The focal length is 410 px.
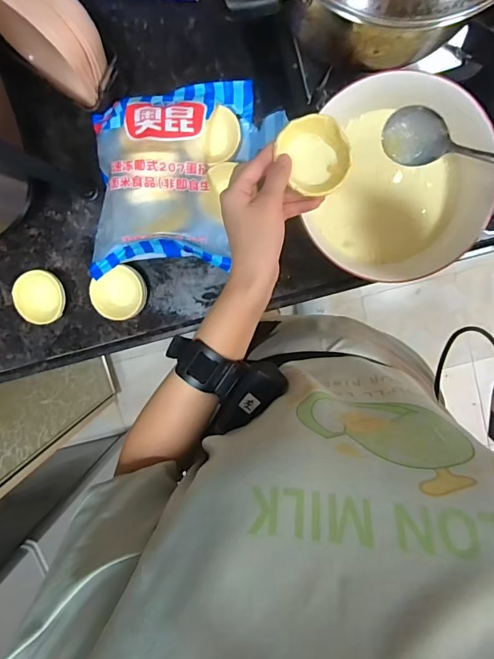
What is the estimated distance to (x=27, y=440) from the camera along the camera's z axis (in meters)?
0.84

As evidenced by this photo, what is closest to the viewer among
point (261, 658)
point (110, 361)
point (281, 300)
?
point (261, 658)

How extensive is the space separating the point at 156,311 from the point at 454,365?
110.3 cm

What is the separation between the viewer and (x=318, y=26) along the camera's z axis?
361mm

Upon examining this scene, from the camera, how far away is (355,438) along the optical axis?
0.26m

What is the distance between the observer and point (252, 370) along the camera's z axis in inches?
13.87

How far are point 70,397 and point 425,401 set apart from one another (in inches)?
36.56

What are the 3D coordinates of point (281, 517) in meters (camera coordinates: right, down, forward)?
(0.017, 0.095, 0.209)

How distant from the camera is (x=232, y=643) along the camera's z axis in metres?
0.17

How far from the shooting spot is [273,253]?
0.34 meters

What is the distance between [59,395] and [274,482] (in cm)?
90.5

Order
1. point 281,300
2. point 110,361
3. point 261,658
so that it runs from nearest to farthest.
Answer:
point 261,658 → point 281,300 → point 110,361

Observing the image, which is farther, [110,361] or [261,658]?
[110,361]

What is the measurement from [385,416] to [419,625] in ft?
0.45

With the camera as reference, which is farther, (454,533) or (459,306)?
(459,306)

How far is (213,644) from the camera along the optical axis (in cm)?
17.0

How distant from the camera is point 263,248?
33.6cm

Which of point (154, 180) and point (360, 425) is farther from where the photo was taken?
point (154, 180)

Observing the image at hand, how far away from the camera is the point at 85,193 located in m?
0.54

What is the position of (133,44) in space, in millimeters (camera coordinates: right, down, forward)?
(-140, -350, 508)

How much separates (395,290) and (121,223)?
104.9 cm

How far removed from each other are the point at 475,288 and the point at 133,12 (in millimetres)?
1210

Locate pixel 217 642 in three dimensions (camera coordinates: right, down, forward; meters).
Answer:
(-0.012, 0.129, 0.171)
